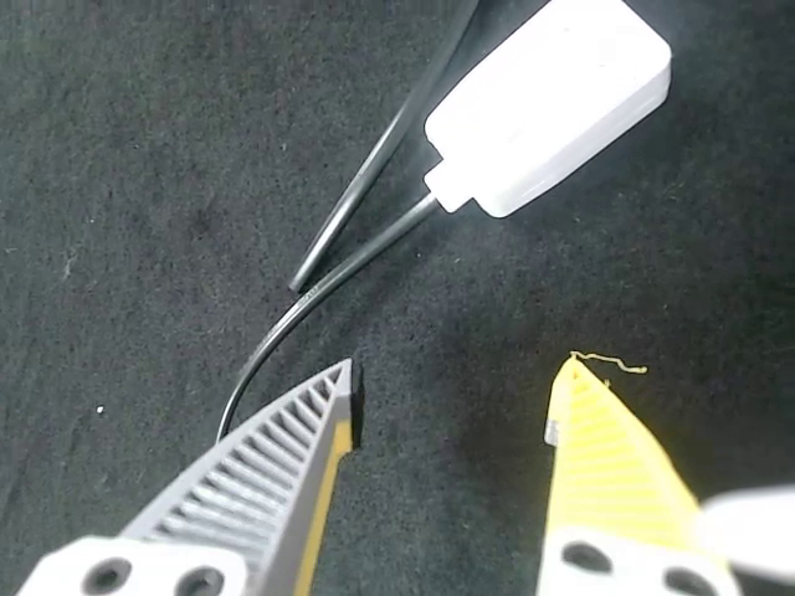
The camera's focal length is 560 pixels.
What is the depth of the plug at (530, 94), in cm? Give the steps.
Real size ≈ 3.3 cm
Edge pixels: (496, 49), (583, 162)
Apparent size = √((583 - 496)² + (162 - 49)²) = 143 px
Distance from the camera = focal length · real size / apparent size = 560 · 3.3 / 143 = 12.9 cm
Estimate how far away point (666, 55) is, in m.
0.115
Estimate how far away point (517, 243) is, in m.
0.140
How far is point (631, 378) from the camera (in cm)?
12.7
